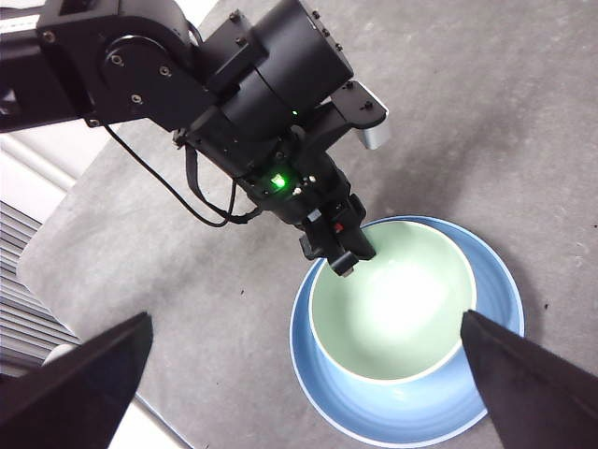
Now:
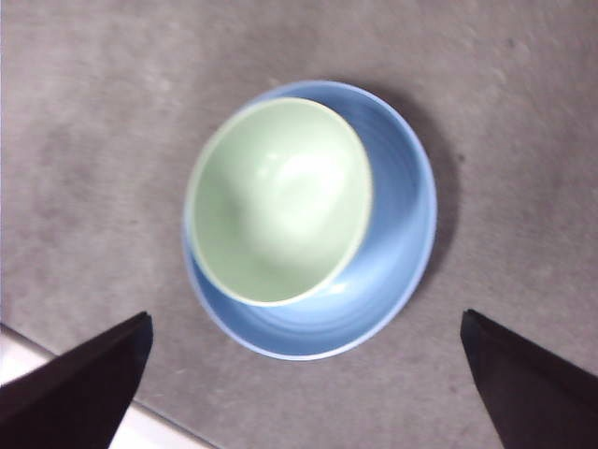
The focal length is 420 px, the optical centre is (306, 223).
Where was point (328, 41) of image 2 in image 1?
[441, 191]
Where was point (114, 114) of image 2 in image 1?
[249, 205]
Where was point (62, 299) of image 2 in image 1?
[157, 343]
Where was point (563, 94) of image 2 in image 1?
out of view
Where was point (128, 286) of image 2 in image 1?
[222, 345]
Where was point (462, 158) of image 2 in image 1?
[546, 306]
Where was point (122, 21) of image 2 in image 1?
hidden
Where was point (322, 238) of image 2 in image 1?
[411, 343]
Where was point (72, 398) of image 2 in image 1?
on the gripper
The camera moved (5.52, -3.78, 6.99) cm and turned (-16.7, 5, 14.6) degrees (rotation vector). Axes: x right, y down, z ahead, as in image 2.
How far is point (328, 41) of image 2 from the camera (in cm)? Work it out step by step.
In image 1: (441, 191)
Lens distortion: small
Without the rotation = (441, 191) rotated by (16.7, -5, -14.6) degrees = (382, 34)
Shift in x = 382 − 328 = 54 px
Pixels from centre = 382 − 306 = 76 px
Depth = (focal length × move right − pixels from centre × move ahead) ÷ shift = (420 × 5.52 − 76 × 6.99) ÷ 54 = (2318.4 − 531.24) ÷ 54 = 1787.16 ÷ 54 = 33.1 cm
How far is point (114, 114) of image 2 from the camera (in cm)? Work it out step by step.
In image 1: (249, 205)
Lens distortion: small
Without the rotation = (249, 205) rotated by (16.7, -5, -14.6) degrees = (188, 98)
Shift in x = 188 − 114 = 74 px
Pixels from centre = 188 − 306 = -118 px
Depth = (focal length × move right − pixels from centre × move ahead) ÷ shift = (420 × 5.52 − (-118) × 6.99) ÷ 74 = (2318.4 − (-824.82)) ÷ 74 = 3143.22 ÷ 74 = 42.5 cm
